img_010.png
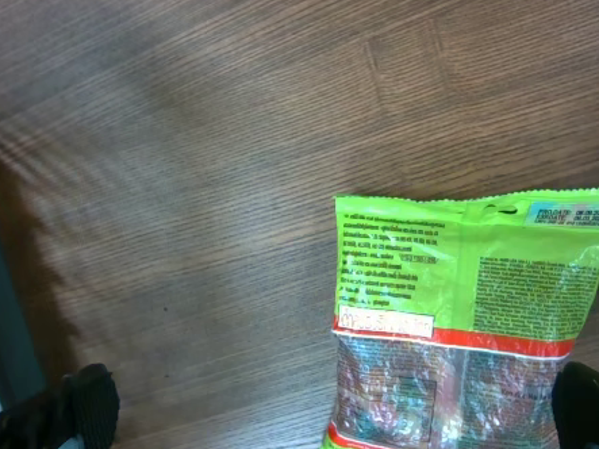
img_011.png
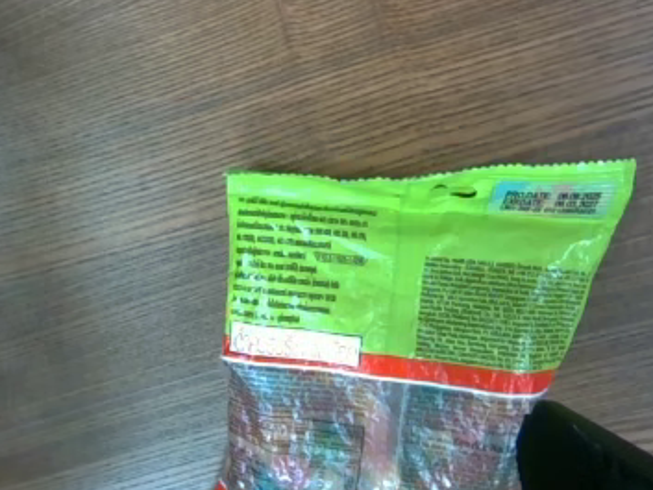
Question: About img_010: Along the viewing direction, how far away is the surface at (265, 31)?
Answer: 25.3 centimeters

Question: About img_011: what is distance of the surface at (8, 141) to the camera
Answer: 24.4 centimeters

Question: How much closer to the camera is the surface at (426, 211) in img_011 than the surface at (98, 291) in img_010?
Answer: 6.7 centimeters

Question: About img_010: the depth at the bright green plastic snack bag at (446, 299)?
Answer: 21.7 centimeters

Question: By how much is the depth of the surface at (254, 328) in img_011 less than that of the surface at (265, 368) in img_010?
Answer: 4.3 centimeters

